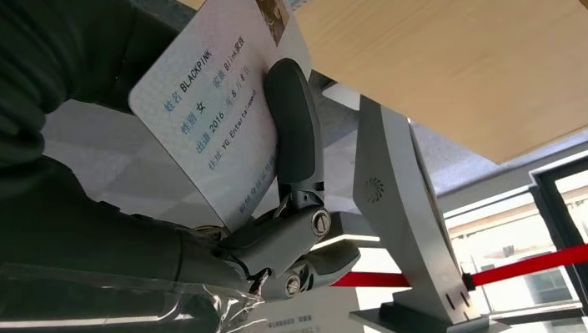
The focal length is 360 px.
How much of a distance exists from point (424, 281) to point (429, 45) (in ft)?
3.24

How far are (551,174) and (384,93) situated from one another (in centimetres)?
379.4

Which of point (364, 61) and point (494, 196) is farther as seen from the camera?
point (494, 196)

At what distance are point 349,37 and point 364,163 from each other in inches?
45.71

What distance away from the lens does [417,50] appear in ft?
0.90

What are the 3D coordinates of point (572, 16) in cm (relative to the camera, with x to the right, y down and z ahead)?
(21.6, -11.7, 27.3)

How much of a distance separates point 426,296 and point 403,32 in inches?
40.06

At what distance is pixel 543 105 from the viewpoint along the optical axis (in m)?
0.40

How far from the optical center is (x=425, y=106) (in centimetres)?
35.4

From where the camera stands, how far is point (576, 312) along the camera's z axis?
2.91 m

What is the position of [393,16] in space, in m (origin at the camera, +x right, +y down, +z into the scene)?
(0.067, -0.101, 0.239)

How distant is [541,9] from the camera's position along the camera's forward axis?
260 millimetres

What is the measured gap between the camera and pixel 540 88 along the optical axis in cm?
36.8

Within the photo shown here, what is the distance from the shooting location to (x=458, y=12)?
0.811ft

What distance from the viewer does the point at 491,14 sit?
25.4cm

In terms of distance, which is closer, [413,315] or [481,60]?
[481,60]

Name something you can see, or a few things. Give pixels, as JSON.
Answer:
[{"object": "white ID card", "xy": [208, 96]}]

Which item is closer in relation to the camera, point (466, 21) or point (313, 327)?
point (466, 21)
